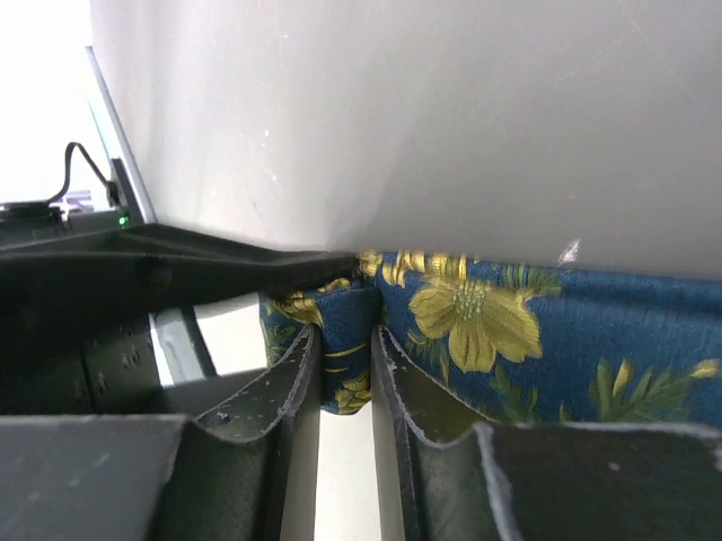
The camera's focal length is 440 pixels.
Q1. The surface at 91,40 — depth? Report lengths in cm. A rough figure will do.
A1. Roughly 55 cm.

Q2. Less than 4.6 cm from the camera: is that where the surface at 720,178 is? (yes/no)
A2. No

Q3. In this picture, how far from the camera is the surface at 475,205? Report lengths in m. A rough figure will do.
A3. It's about 0.12 m away.

